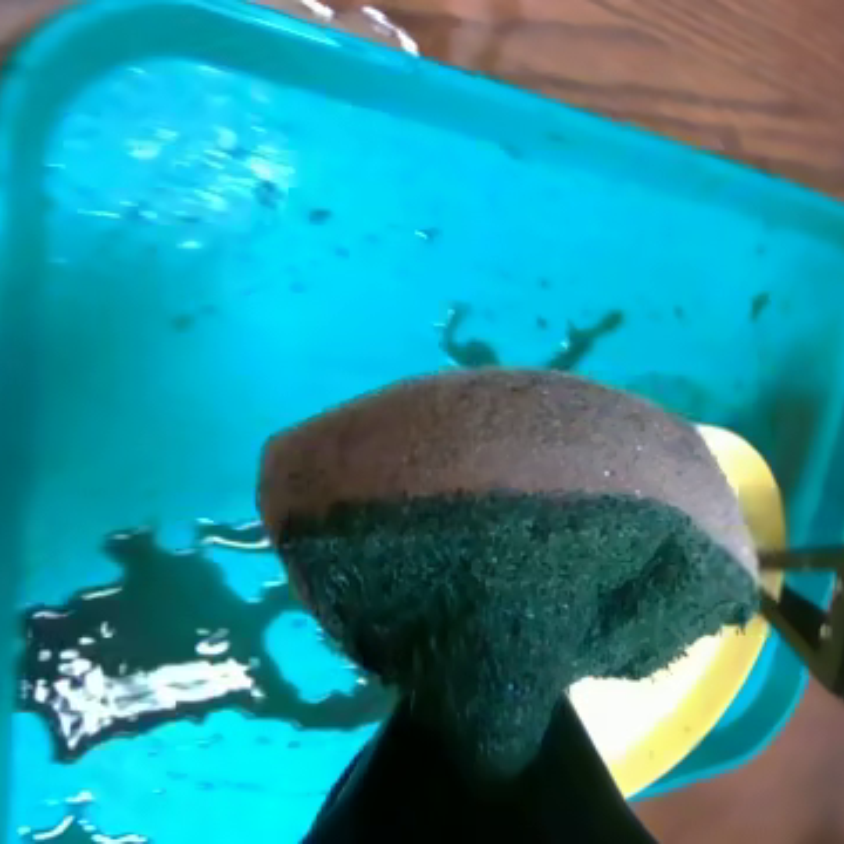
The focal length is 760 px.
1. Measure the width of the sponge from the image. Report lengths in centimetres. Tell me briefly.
I'd estimate 4.3 cm.
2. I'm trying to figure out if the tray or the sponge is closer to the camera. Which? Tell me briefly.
The sponge is nearer.
